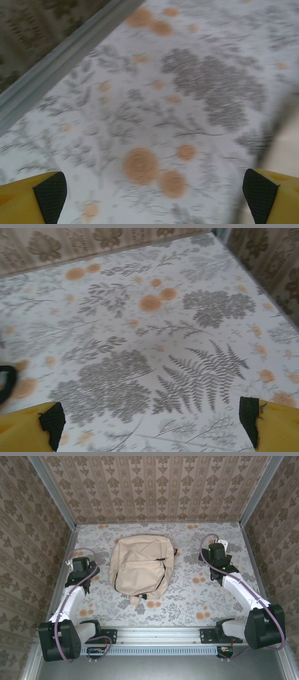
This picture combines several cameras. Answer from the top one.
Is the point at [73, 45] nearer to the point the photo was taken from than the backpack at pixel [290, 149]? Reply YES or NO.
NO

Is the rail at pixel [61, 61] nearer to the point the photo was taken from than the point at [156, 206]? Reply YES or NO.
NO

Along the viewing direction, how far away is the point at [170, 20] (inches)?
About 11.2 in from the camera.

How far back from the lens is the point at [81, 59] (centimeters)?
Looks like 24.4 cm.

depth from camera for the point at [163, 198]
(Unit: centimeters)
I'd say 19.4 cm.

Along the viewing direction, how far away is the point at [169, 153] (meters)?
Looks like 0.212 m.

